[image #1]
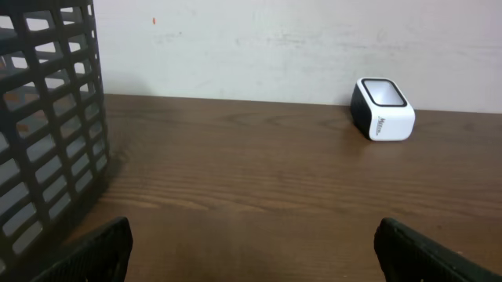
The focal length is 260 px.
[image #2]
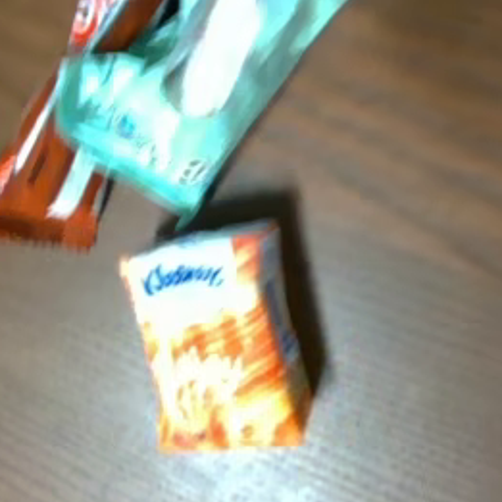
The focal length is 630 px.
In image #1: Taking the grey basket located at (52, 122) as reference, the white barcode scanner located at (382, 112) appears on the right side in the photo.
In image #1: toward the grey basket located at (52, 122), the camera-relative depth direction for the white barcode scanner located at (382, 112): closer
